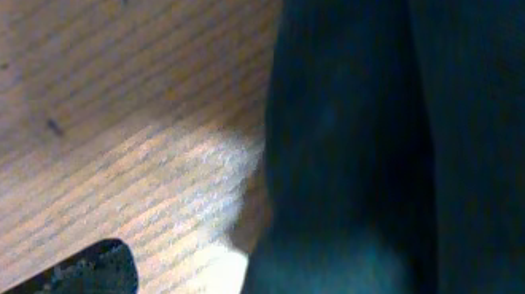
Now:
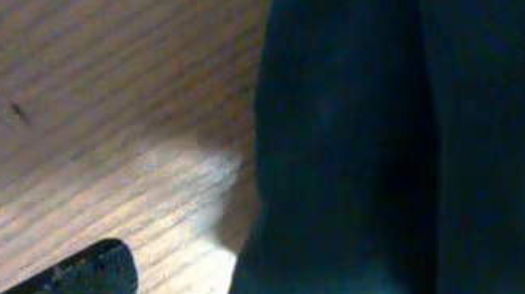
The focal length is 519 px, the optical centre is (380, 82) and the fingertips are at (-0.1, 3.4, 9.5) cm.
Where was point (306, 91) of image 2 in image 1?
[310, 105]
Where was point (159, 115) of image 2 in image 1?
[178, 129]
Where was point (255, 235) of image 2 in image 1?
[264, 239]
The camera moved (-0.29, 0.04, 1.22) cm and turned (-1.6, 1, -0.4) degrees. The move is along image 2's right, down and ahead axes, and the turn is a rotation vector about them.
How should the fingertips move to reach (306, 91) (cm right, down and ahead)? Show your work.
In image 1: (310, 105)
Lens distortion: small
Without the rotation = (310, 105) rotated by (1.6, -1, 0.4) degrees = (301, 90)
Disparity in x = 301 - 306 = -5 px, too small to triangulate
Depth by eye ~ 10.5 cm
Right of the camera = (x - centre x) * depth / focal length = (306 - 380) * 10.5 / 519 = -1.5 cm
Down from the camera = (y - centre y) * depth / focal length = (91 - 82) * 10.5 / 519 = 0.2 cm
From the fingertips = (right, down, depth) - fingertips = (-1.5, 0.2, 10.5) - (-0.1, 3.4, 9.5) = (-1.4, -3.2, 1.0) cm
Would closing now pinch that exact spot? no
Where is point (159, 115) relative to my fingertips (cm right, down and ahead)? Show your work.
In image 1: (178, 129)
Lens distortion: small, but the shift is too small to rely on once the turn is undone
Depth by eye ~ 12.1 cm
Right of the camera = (x - centre x) * depth / focal length = (159 - 380) * 12.1 / 519 = -5.2 cm
Down from the camera = (y - centre y) * depth / focal length = (115 - 82) * 12.1 / 519 = 0.8 cm
From the fingertips = (right, down, depth) - fingertips = (-5.2, 0.8, 12.1) - (-0.1, 3.4, 9.5) = (-5.1, -2.6, 2.6) cm
Would closing now pinch that exact spot? no
